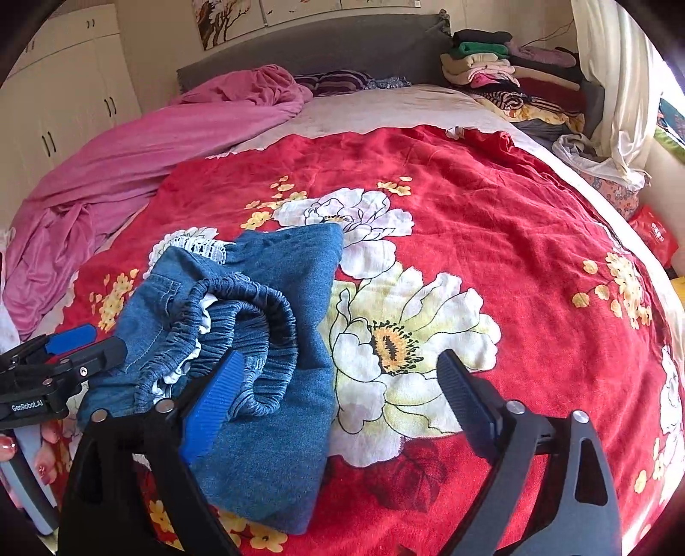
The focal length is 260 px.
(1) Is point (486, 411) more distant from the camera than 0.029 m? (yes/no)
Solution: Yes.
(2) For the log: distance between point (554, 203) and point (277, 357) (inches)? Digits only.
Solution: 13.8
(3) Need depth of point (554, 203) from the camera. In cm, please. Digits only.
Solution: 23.9
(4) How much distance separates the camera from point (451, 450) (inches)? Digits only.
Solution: 4.3
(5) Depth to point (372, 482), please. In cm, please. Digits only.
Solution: 10.5
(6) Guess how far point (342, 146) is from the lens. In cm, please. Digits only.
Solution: 43.6
